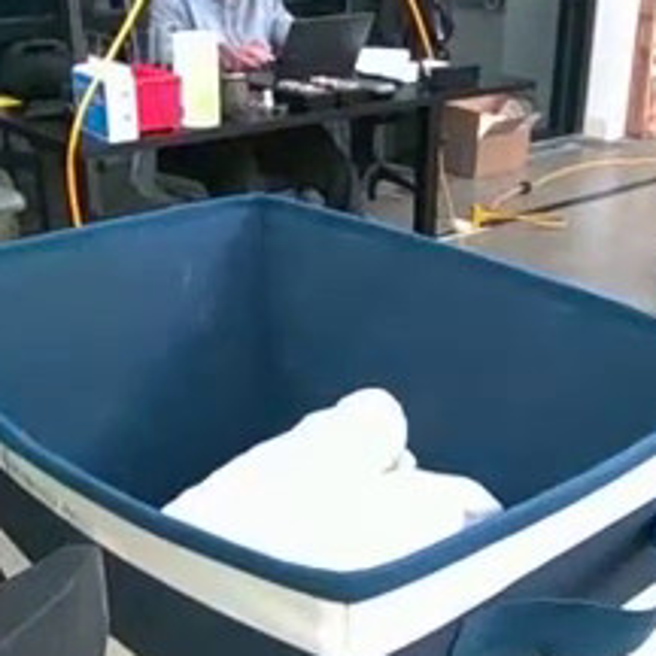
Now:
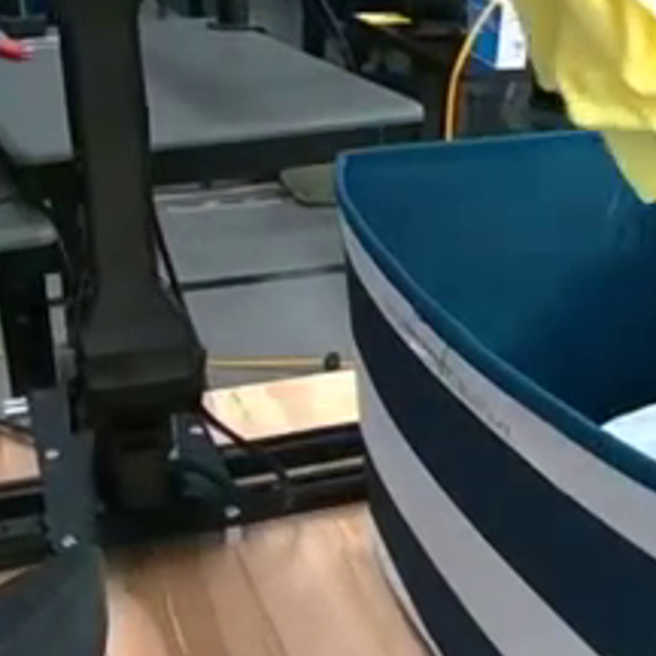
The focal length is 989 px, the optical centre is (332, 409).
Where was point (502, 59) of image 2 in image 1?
[114, 133]
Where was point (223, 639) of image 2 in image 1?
out of view
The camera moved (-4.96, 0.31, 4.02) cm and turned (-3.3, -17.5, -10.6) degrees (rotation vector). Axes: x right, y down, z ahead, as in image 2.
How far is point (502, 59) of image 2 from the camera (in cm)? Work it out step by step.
Same point in image 1: (114, 133)
Lens distortion: small
Corrected for the turn = (114, 133) rotated by (3.3, 17.5, 10.6) degrees = (477, 66)
Disparity in x = 477 - 502 = -25 px
Pixels from centre = 477 - 332 = 145 px
Depth = (focal length · move right - pixels from centre · move ahead) / disparity = (989 · (-4.96) - 145 · 4.02) / (-25) = (-4905.44 - 582.9) / (-25) = -5488.34 / (-25) = 219.5 cm
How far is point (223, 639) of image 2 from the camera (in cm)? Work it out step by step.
Same point in image 1: out of view, so can't triangulate
Estimated depth ≈ 59.1 cm
